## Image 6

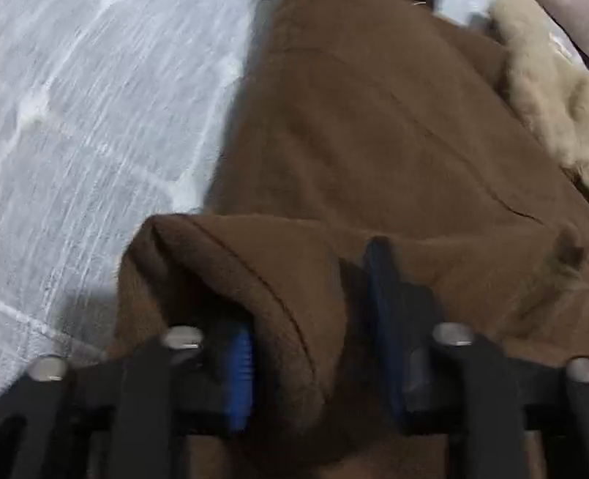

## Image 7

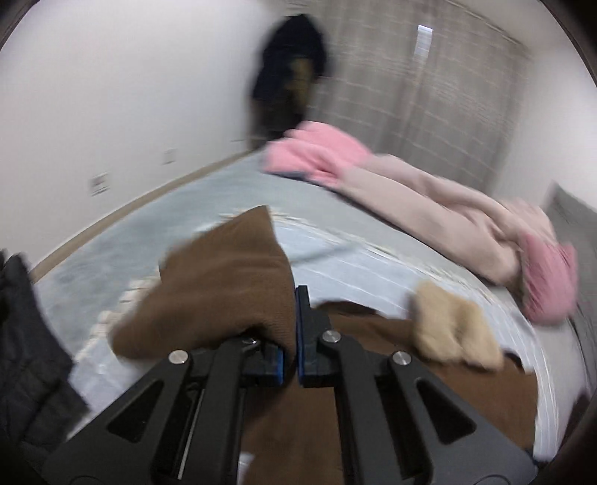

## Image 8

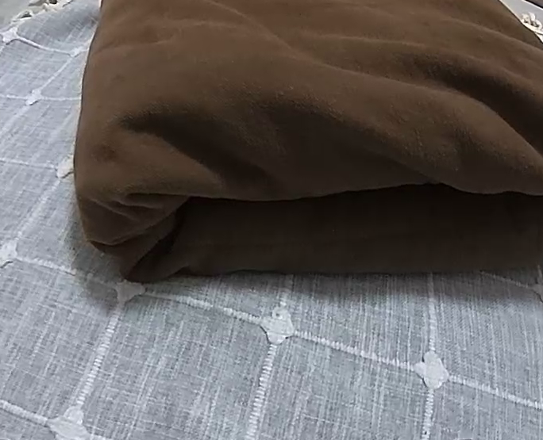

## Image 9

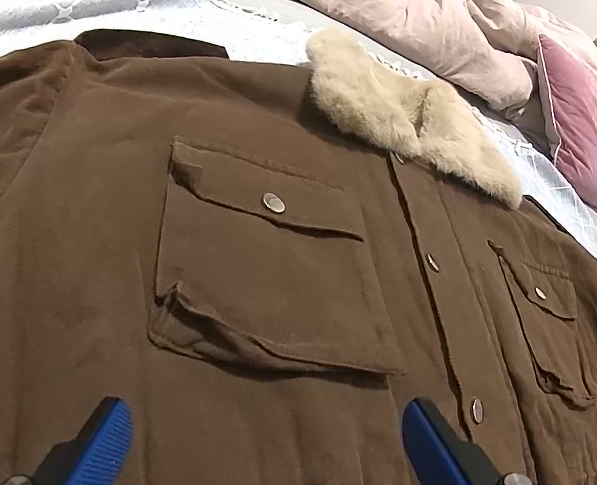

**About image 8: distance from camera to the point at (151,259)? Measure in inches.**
8.0 inches

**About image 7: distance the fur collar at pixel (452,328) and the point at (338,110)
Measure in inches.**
84.5 inches

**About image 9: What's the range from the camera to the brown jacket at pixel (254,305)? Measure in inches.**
6.7 inches

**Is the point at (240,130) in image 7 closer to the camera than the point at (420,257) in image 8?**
no

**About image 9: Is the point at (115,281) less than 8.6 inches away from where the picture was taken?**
yes

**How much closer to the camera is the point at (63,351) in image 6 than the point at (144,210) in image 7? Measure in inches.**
12.6 inches

